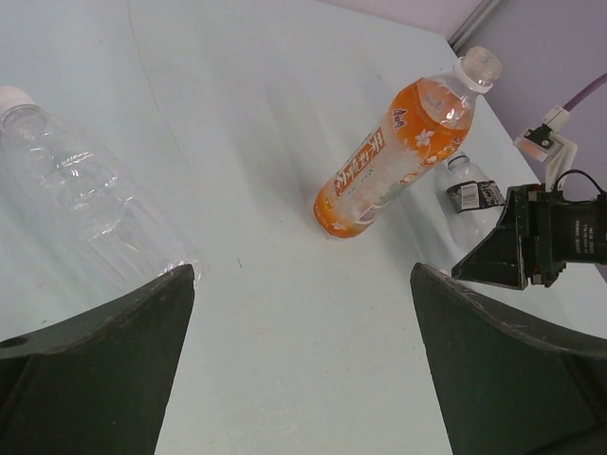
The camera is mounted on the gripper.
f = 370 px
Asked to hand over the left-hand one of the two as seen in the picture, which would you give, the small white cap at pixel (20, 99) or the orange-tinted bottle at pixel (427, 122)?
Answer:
the small white cap
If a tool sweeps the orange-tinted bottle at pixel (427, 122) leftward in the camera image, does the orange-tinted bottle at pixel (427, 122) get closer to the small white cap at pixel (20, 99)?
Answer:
yes
